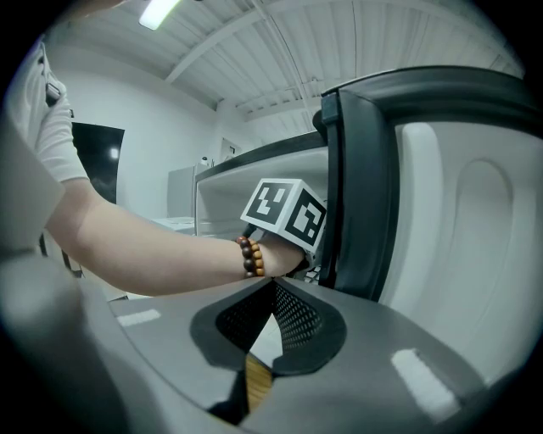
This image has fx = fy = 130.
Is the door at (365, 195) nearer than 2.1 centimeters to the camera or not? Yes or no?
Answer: no
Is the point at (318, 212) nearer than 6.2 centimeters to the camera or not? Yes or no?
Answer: no
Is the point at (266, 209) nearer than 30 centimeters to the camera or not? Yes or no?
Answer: yes
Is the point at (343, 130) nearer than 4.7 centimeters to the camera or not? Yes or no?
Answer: no
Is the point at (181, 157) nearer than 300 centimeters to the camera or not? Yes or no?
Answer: yes
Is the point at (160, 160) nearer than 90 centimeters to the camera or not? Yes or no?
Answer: no
